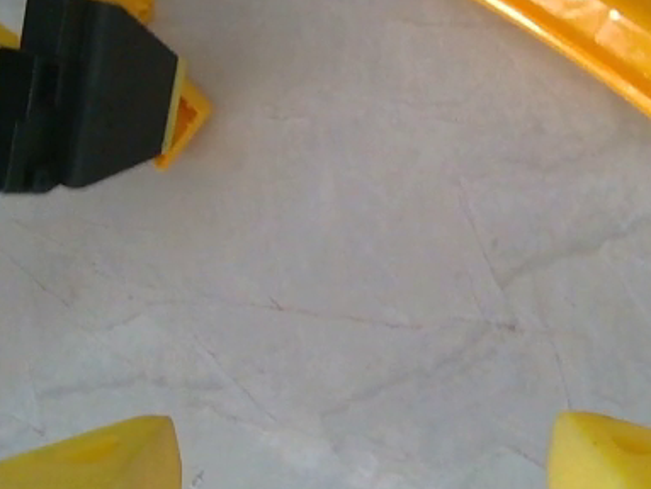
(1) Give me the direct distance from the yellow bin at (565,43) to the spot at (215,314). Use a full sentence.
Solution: The 3D distance between the yellow bin at (565,43) and the spot at (215,314) comes to 0.182m.
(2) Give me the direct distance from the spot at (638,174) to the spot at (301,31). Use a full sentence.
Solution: The 3D distance between the spot at (638,174) and the spot at (301,31) comes to 0.142m.
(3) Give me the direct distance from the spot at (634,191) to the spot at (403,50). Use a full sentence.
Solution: The 3D distance between the spot at (634,191) and the spot at (403,50) comes to 0.101m.
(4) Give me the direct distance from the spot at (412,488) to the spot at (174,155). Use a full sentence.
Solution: The 3D distance between the spot at (412,488) and the spot at (174,155) comes to 0.166m.
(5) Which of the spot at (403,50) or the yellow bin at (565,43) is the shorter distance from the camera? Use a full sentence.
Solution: Depth-wise, of the spot at (403,50) and the yellow bin at (565,43), the nearer is the yellow bin at (565,43).
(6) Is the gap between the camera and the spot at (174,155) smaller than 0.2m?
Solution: No
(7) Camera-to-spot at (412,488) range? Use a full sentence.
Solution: The distance from the camera to the spot at (412,488) is 0.270m.
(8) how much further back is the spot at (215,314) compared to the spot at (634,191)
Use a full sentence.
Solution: In this image, the spot at (215,314) is behind the spot at (634,191) by roughly 0.069m.
